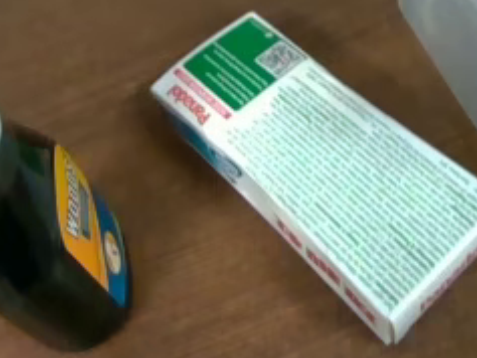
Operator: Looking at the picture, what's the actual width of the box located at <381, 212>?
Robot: about 2.0 inches
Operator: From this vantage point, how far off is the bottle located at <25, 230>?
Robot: about 6.4 inches
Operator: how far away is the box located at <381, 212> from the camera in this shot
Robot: about 7.8 inches
